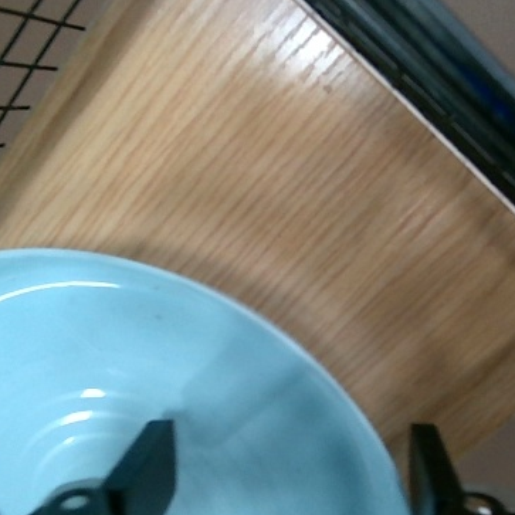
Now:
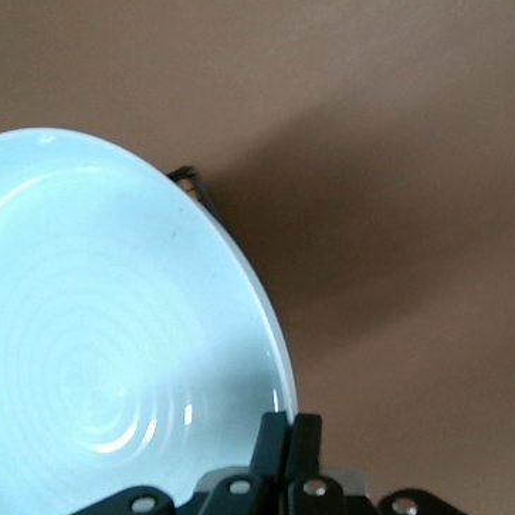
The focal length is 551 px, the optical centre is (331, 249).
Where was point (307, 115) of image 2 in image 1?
out of view
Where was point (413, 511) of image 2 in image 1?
on the gripper
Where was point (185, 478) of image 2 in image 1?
moved
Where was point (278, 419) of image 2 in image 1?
on the gripper
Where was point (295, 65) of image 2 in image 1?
out of view
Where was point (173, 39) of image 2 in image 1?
out of view
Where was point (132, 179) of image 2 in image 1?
moved
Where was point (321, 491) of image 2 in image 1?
on the gripper
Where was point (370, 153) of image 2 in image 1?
out of view
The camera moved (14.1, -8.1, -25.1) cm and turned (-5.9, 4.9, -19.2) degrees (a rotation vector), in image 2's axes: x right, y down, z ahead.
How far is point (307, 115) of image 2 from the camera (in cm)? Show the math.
In image 1: out of view, so can't triangulate
Depth by eye ≈ 49.1 cm
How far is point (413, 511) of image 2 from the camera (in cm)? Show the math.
In image 1: it moves with the camera, so can't triangulate
Depth by eye ≈ 10.7 cm
